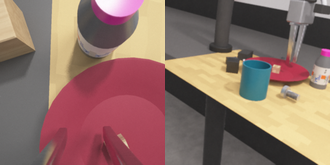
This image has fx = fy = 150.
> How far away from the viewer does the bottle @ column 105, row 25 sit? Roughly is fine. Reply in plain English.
The estimated depth of the bottle @ column 105, row 25 from the camera is 10 centimeters.
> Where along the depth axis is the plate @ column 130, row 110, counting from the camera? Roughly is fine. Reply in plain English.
The depth of the plate @ column 130, row 110 is 19 centimeters.
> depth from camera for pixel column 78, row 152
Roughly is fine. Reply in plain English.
Seen from the camera, pixel column 78, row 152 lies at a depth of 19 centimeters.
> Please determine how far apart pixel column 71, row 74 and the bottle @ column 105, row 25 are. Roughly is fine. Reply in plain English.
The segment joining pixel column 71, row 74 and the bottle @ column 105, row 25 has a length of 10 centimeters.
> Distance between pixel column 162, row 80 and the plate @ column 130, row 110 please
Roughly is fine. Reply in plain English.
The real-world distance between pixel column 162, row 80 and the plate @ column 130, row 110 is approximately 5 centimeters.
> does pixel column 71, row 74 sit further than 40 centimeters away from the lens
No
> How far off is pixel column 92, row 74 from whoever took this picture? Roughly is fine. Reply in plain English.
From where the picture was taken, pixel column 92, row 74 is about 17 centimeters away.
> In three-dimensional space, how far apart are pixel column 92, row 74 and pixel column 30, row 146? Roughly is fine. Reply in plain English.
As the crow flies, pixel column 92, row 74 to pixel column 30, row 146 is 12 centimeters.
